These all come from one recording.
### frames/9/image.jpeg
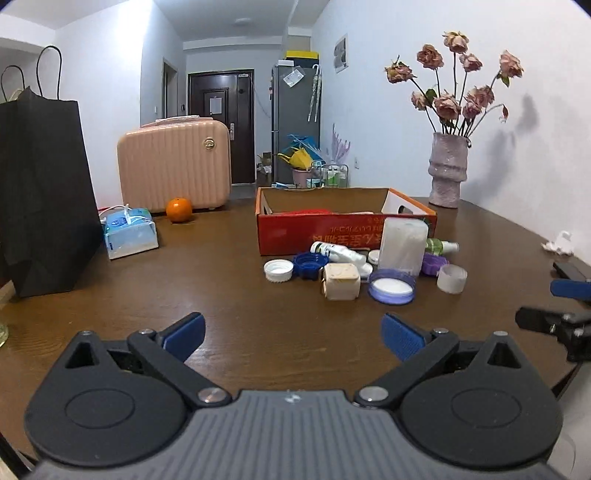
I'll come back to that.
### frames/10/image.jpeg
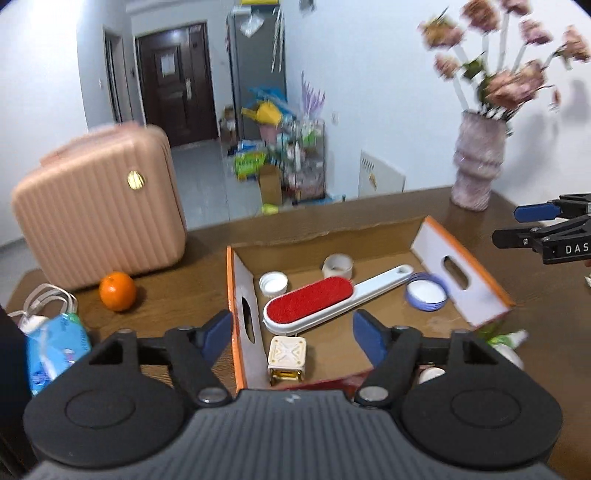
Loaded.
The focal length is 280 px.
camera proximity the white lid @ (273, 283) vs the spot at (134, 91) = The white lid @ (273, 283).
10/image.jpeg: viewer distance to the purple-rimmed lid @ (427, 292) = 366 millimetres.
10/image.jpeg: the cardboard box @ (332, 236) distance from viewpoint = 407 millimetres.
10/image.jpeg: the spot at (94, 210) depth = 334 millimetres.
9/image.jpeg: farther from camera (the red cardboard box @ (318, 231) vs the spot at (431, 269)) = The red cardboard box @ (318, 231).
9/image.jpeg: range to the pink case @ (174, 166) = 617 millimetres.
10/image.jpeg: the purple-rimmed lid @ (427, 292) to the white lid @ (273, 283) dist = 226 millimetres.
